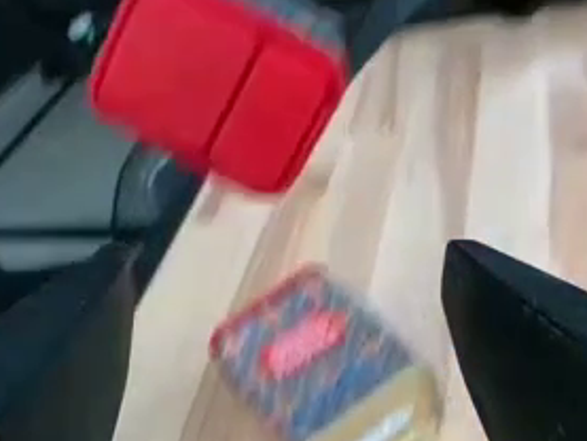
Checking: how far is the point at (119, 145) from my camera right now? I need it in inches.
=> about 94.2 in
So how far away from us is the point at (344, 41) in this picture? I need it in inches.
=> about 9.2 in
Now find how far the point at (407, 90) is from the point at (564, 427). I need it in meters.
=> about 0.452 m
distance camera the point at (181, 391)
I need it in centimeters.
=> about 36.0 cm
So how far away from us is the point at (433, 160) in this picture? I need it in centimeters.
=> about 44.7 cm
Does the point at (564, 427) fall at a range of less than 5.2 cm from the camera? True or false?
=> false
